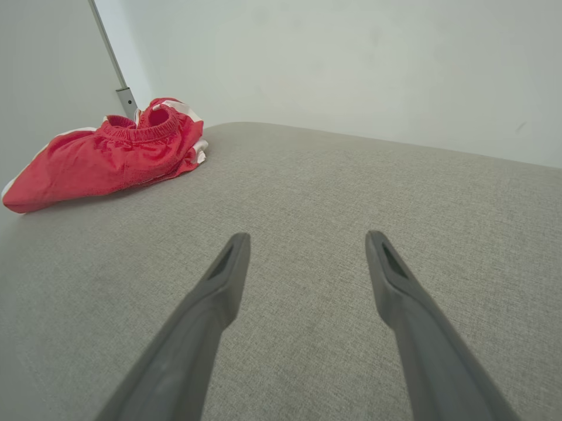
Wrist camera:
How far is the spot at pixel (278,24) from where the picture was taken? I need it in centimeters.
66.1 centimeters
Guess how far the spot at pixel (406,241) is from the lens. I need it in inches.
8.6 inches
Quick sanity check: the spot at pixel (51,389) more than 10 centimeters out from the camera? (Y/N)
Y
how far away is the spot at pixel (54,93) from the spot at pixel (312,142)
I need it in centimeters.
93.0 centimeters
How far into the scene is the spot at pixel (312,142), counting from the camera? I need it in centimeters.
44.1 centimeters
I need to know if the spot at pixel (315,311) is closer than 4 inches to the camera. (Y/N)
N
